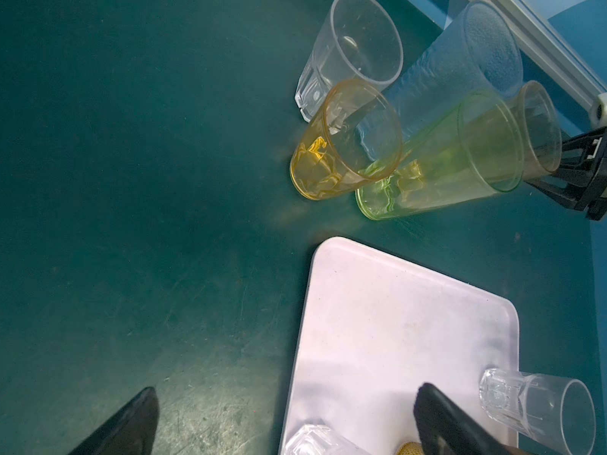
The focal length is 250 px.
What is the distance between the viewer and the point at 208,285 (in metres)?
0.23

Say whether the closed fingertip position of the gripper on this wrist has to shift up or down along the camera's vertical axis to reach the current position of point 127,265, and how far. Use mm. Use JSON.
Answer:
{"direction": "up", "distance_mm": 29}

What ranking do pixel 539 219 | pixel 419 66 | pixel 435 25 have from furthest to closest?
pixel 539 219 → pixel 435 25 → pixel 419 66

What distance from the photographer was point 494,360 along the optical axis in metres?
0.39

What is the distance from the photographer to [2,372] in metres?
0.15

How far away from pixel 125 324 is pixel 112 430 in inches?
6.18

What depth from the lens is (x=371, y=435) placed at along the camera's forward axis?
0.892 ft

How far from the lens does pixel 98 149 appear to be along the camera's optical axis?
0.21 meters

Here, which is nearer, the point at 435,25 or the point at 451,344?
the point at 451,344

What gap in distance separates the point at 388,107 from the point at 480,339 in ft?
1.14

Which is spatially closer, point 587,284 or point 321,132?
point 321,132

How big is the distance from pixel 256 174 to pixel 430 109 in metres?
0.18

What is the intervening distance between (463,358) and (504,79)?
31.8 cm

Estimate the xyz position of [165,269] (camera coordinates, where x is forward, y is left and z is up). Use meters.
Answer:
(0.212, 0.121, -0.034)

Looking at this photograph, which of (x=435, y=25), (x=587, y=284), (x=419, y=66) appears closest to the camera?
(x=419, y=66)

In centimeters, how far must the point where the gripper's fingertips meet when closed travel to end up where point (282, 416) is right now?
18.4

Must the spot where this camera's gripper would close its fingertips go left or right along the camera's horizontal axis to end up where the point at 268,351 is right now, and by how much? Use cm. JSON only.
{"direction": "left", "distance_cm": 2.8}

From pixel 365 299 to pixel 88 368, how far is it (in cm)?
26.8

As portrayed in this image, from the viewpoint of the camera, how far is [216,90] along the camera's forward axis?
0.27 metres

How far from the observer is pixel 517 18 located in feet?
1.46

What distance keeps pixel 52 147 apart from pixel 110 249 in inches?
3.38

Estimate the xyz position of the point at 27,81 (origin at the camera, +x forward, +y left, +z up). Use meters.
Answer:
(0.194, 0.216, 0.106)

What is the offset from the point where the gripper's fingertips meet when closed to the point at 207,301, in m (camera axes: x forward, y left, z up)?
(0.133, 0.081, -0.005)

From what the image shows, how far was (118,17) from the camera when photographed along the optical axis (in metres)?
0.23

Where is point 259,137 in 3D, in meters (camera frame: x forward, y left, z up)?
(0.279, 0.049, 0.089)

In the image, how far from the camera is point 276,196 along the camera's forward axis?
0.903 ft

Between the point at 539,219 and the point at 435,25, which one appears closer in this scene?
the point at 435,25
